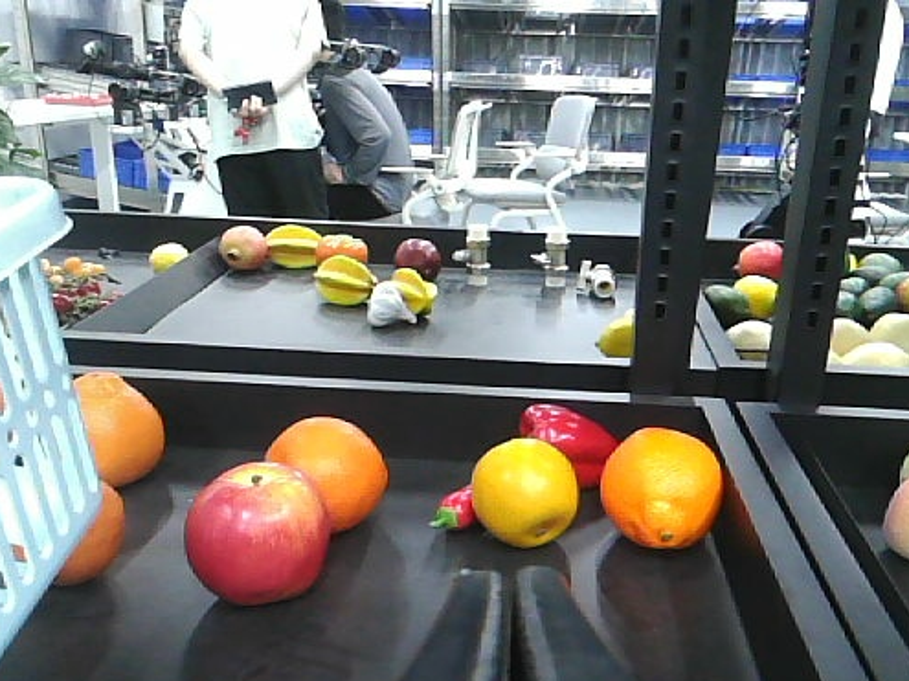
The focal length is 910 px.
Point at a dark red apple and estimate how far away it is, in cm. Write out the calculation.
Pixel: (419, 256)
Edge pixels: (397, 246), (440, 266)
Span in pixels = √((440 − 397)² + (266 − 246)²) = 47 px
Actual span ≈ 7.7 cm
Depth = focal length × actual span / span in pixels = 910 × 7.7 / 47 = 149.1 cm
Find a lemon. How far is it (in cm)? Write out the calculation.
Pixel: (526, 481)
Edge pixels: (507, 440), (542, 543)
Span in pixels = √((542 − 507)² + (543 − 440)²) = 109 px
Actual span ≈ 8.3 cm
Depth = focal length × actual span / span in pixels = 910 × 8.3 / 109 = 69.3 cm
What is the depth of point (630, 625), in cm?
61.9
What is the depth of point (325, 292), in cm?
136.6
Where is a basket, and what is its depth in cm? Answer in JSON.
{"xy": [6, 468], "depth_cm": 36.3}
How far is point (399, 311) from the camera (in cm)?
125.2
